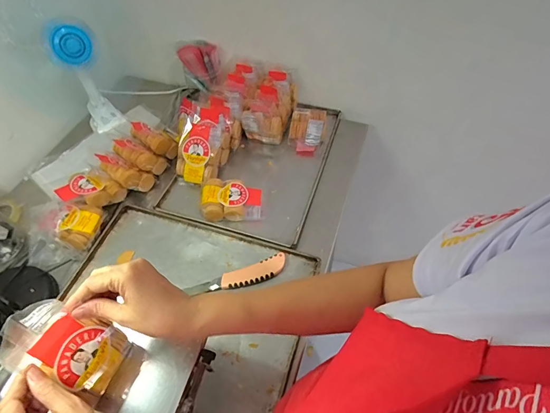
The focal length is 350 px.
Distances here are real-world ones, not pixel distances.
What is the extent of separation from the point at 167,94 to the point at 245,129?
0.926ft

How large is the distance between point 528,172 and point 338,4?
0.561 metres

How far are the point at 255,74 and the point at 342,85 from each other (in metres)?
0.212

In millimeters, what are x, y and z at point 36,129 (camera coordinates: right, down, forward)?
(-562, -182, 828)

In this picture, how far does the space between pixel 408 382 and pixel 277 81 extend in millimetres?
724

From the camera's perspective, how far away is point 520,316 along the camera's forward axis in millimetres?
196

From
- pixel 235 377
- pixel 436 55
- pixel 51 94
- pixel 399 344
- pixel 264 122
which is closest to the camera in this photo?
pixel 399 344

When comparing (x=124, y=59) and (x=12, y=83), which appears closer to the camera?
(x=12, y=83)

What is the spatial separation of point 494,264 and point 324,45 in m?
0.646

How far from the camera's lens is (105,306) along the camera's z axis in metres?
0.351

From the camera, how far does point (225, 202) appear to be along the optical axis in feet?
2.346

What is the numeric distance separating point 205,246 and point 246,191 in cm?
14.1

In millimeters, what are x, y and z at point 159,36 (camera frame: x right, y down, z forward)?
(-315, -465, 962)

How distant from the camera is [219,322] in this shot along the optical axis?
34.9 centimetres

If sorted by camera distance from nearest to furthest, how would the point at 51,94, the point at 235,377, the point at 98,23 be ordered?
the point at 235,377, the point at 51,94, the point at 98,23

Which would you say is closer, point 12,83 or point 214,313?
point 214,313

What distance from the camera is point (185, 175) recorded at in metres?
0.781

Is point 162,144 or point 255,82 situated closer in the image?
point 162,144

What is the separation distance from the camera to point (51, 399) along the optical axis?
306 millimetres

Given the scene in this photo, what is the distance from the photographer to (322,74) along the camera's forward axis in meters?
0.839

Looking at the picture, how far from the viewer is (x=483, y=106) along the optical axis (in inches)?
26.08

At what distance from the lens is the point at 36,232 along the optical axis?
27.50 inches

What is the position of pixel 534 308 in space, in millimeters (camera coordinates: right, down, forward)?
(142, 56, 193)
